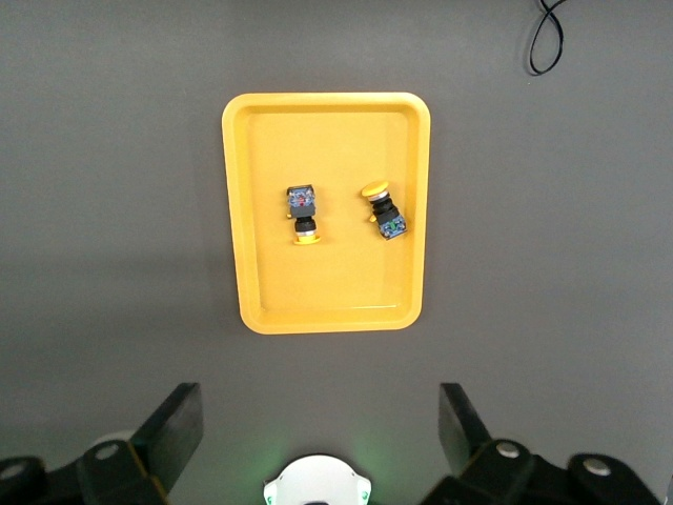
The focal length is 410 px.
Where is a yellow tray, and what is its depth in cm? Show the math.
Position in the image: (353, 281)
Edge pixels: (325, 94), (328, 330)
Apparent size = sqrt((328 - 325)^2 + (330 - 94)^2) = 236 px
Physical size ≈ 33.1 cm
Distance from the camera = focal length * physical size / apparent size = 410 * 33.1 / 236 = 57.5 cm
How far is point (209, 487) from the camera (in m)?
0.72
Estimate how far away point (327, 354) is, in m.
0.65
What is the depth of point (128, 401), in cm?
66.0
